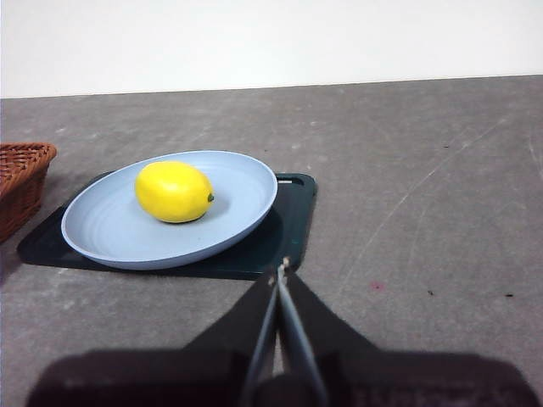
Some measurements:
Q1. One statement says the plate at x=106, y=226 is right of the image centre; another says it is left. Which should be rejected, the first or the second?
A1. the first

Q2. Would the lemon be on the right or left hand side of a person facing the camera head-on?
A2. right

